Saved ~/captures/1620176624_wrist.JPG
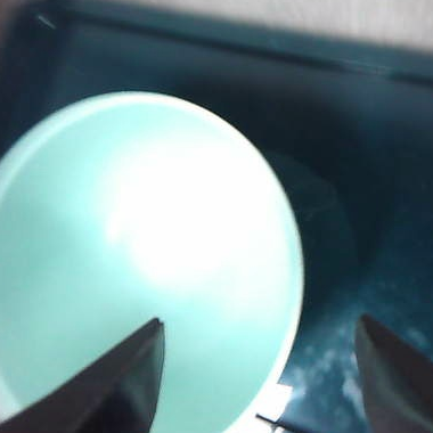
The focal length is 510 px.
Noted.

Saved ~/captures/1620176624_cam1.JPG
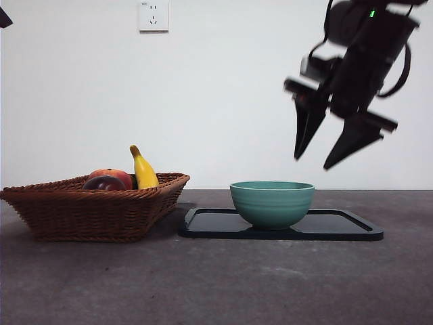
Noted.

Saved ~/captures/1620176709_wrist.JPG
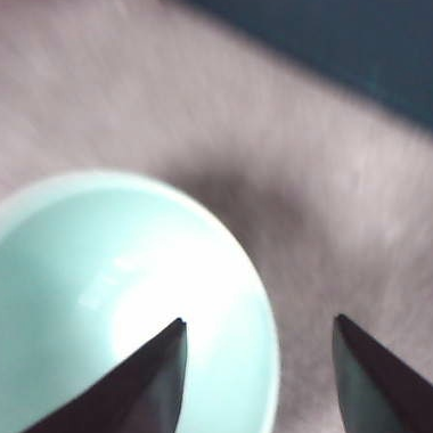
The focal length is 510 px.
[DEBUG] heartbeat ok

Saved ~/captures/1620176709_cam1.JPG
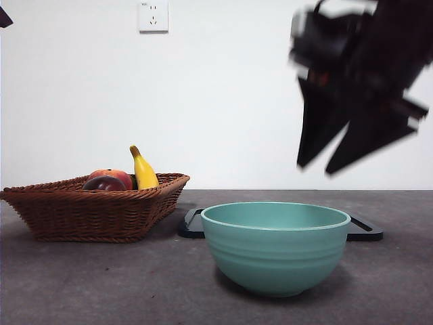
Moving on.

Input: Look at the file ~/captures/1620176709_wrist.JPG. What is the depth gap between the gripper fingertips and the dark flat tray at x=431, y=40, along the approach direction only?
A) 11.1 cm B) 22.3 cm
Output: A) 11.1 cm
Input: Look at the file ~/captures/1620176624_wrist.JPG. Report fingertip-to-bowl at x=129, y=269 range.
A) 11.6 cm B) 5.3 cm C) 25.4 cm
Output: A) 11.6 cm
